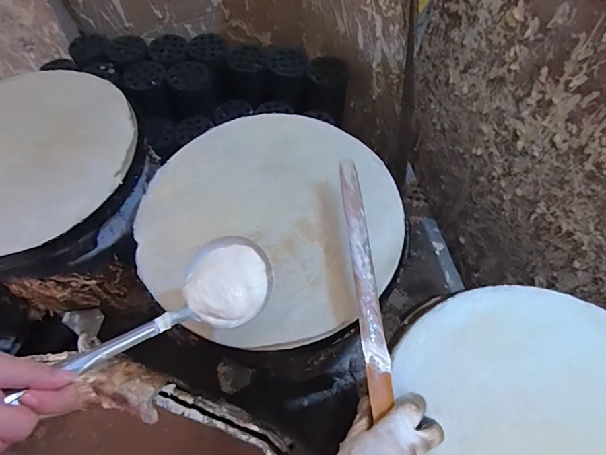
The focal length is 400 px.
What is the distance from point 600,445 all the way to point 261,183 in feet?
1.71

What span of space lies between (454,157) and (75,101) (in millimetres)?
1006

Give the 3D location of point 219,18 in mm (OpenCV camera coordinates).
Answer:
(-289, -728, 1390)

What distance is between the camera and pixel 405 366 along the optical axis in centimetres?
47.4

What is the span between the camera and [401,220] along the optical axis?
0.59 meters

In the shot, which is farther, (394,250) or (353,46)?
(353,46)

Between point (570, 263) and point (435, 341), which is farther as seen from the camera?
point (570, 263)

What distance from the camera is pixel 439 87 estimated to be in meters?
1.23

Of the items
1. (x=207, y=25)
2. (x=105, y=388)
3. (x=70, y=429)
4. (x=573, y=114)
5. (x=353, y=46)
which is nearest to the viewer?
(x=105, y=388)

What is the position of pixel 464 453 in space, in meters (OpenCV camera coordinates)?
(0.176, 0.246, 0.435)

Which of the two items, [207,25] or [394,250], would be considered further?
[207,25]

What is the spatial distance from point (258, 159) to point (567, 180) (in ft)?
2.03

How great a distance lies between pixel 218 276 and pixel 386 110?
2.620 ft

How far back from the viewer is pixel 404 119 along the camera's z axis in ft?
3.44

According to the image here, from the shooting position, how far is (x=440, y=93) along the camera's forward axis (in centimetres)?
123.8

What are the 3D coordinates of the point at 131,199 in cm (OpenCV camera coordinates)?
(-28.9, -4.7, 67.3)

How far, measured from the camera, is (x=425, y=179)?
1.48 m

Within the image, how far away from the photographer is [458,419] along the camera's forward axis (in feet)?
1.47

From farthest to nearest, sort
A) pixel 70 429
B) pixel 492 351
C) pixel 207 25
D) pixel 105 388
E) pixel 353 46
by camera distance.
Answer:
pixel 207 25 → pixel 70 429 → pixel 353 46 → pixel 105 388 → pixel 492 351

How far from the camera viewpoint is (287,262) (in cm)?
55.1

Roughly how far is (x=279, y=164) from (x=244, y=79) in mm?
454

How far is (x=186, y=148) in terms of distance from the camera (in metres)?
0.66

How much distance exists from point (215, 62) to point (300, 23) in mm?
547
